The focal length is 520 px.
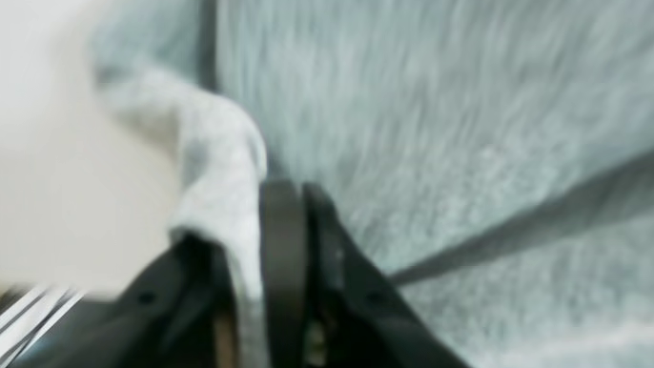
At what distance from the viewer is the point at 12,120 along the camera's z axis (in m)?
0.194

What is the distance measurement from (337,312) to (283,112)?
0.064 meters

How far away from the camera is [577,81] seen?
12.9 centimetres

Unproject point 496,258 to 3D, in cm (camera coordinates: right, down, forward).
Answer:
(4.4, 2.0, 14.1)

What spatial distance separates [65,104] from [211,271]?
12.5cm

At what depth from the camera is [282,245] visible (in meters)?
0.098

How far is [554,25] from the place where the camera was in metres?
0.128

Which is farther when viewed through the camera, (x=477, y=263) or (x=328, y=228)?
(x=477, y=263)

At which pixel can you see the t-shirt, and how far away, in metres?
(507, 91), 0.133 metres

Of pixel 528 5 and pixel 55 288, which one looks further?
pixel 55 288

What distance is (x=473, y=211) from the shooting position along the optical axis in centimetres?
13.8

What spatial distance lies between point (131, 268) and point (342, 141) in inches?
4.73

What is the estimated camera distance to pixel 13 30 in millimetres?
178

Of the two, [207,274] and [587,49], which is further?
[587,49]

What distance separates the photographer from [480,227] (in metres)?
0.139

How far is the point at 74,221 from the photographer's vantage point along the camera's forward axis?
207 millimetres

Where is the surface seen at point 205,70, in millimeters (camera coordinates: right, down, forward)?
(-33, -30, 141)

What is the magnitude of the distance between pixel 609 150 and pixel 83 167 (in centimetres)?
17.2
